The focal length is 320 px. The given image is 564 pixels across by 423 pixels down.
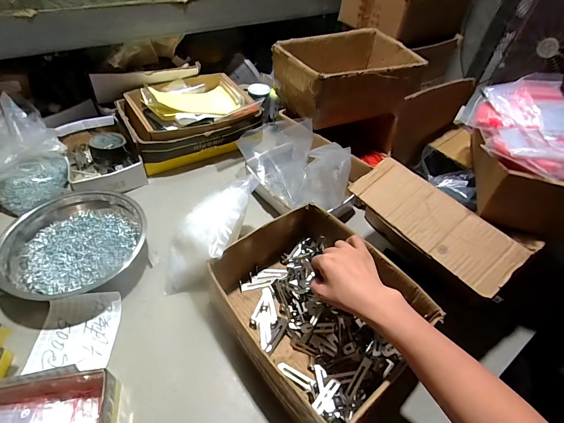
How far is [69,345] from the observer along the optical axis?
531 mm

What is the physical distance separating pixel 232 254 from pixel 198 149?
384 mm

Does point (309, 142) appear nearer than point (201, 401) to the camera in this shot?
No

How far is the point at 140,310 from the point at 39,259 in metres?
0.221

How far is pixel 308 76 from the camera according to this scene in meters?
0.724

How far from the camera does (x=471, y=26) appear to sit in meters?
1.950

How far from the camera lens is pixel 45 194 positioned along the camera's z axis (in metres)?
0.709

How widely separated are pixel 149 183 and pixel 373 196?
1.798 ft

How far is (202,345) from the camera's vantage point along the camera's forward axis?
54.6 cm

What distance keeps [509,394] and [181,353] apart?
46.3cm

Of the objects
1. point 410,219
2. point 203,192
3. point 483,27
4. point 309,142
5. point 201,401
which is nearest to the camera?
point 201,401

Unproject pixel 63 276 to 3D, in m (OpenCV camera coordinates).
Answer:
(-0.404, 0.120, 0.588)

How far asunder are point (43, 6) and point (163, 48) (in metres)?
0.285

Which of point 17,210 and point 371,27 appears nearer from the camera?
point 17,210

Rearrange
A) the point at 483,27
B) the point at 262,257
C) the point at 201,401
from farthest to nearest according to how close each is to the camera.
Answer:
1. the point at 483,27
2. the point at 262,257
3. the point at 201,401

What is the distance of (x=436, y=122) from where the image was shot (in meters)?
0.684

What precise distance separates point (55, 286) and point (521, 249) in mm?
791

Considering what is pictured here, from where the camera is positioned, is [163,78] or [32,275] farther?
[163,78]

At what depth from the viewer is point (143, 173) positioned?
0.788 meters

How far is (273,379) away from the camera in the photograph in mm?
502

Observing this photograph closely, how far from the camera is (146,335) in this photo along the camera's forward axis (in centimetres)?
55.7

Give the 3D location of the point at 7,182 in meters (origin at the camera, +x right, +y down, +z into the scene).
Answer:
(-0.593, -0.063, 0.686)

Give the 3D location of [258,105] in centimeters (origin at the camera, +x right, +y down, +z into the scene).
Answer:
(-6.1, -27.6, 82.8)
